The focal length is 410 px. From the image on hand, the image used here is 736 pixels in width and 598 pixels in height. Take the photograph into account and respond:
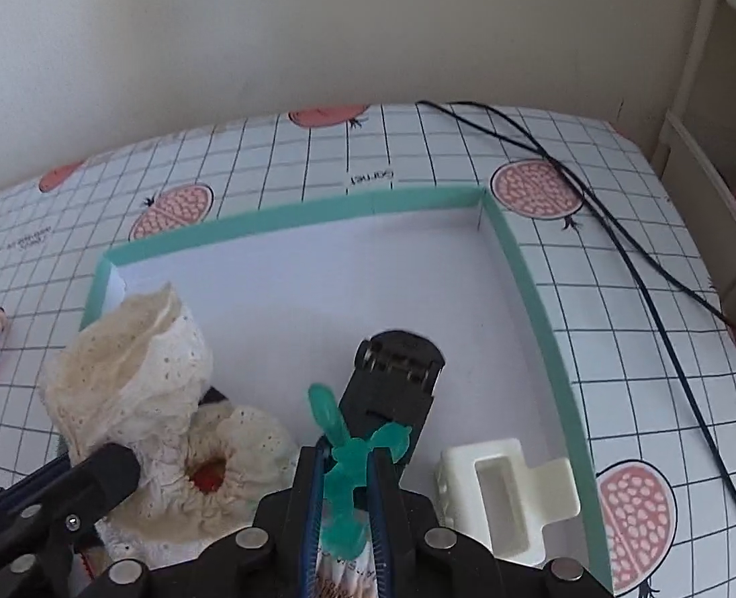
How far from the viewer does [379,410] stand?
151 mm

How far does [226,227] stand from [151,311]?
8.9cm

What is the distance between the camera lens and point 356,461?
0.125 metres

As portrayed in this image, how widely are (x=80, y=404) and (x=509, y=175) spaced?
27.6cm

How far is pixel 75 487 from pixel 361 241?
7.22 inches

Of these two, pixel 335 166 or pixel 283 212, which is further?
pixel 335 166

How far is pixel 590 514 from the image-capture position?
4.91 inches

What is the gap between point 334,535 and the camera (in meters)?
0.112

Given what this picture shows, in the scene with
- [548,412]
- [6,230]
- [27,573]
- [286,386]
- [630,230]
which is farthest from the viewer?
[6,230]

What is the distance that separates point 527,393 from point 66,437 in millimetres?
193

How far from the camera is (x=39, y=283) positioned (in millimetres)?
247

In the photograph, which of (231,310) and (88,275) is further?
(88,275)

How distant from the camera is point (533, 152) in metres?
0.280

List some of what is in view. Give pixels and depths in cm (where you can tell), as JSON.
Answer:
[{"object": "box", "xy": [534, 308], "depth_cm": 17.7}, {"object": "small teal hair clip", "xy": [343, 469], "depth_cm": 12.3}, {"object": "black cable", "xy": [645, 288]}, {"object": "black clip", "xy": [393, 388], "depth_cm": 15.6}]

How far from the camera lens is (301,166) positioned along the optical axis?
0.282 metres

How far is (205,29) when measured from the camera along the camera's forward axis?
11.85 inches

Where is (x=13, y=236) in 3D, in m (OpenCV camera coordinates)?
(-0.340, -0.076, 0.291)

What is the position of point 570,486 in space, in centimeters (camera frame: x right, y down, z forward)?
(7.4, 6.4, 12.4)
